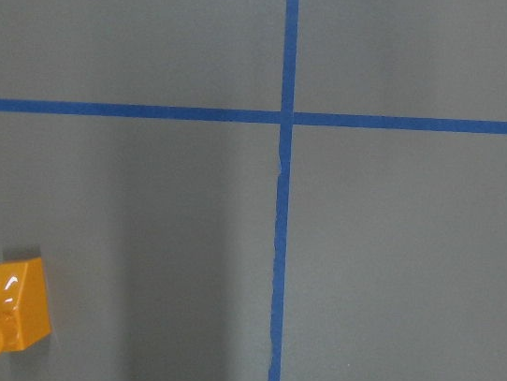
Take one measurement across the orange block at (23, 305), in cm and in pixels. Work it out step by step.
True span ≈ 6.8 cm
Edge pixels: (23, 258), (23, 350)
Apparent span = 350 − 258 = 92 px
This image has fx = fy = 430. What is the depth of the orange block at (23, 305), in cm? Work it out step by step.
Distance from the camera = focal length × true span / apparent span = 430 × 6.8 / 92 = 31.8 cm
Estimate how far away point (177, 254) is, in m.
0.351
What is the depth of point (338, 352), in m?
0.355
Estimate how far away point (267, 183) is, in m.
0.349
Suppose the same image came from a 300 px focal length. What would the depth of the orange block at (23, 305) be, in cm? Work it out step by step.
Distance from the camera = focal length × true span / apparent span = 300 × 6.8 / 92 = 22.2 cm
